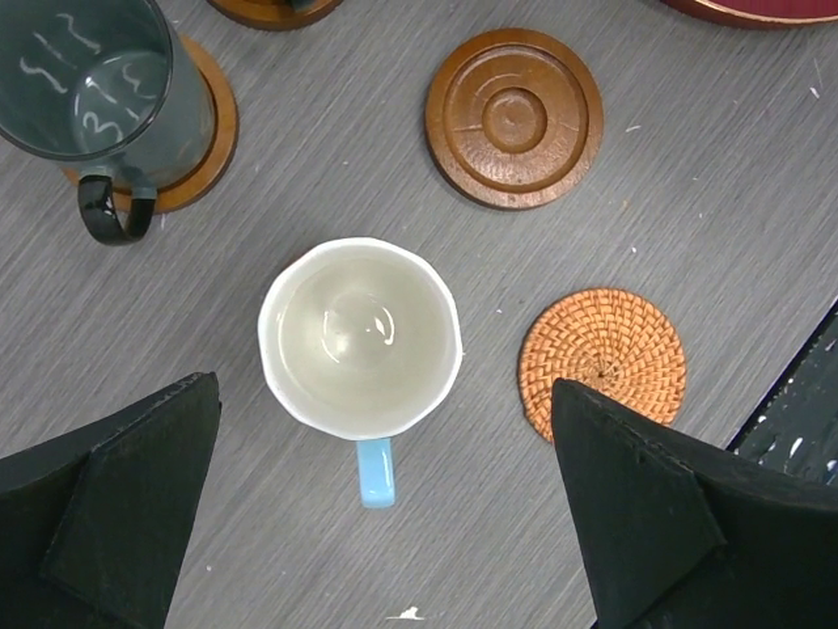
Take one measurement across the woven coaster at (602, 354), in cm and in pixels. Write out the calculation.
Physical span ≈ 10.7 cm
Edges: (517, 373), (683, 348)
Apparent span = √((683 − 517)² + (373 − 348)²) = 168 px
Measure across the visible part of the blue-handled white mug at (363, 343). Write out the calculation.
Physical span ≈ 8.1 cm
Edges: (295, 262), (424, 417)
Apparent span = √((424 − 295)² + (417 − 262)²) = 202 px
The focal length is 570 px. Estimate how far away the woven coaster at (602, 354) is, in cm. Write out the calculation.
Depth = focal length × physical span ÷ apparent span = 570 × 10.7 ÷ 168 = 36.3 cm
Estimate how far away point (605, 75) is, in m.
0.356
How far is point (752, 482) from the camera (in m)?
0.077
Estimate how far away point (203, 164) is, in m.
0.330
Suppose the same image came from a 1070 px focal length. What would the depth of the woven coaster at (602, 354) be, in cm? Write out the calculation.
Depth = focal length × physical span ÷ apparent span = 1070 × 10.7 ÷ 168 = 68.1 cm
